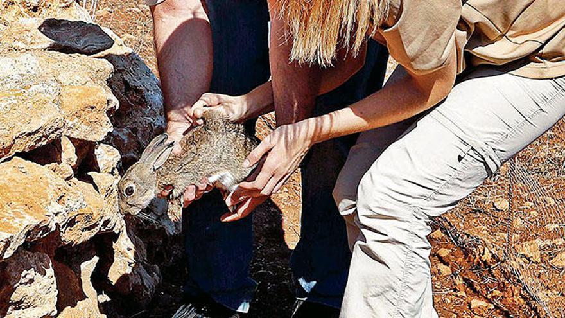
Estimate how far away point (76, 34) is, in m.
2.83
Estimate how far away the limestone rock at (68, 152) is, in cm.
239.1
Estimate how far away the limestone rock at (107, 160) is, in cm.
267.4
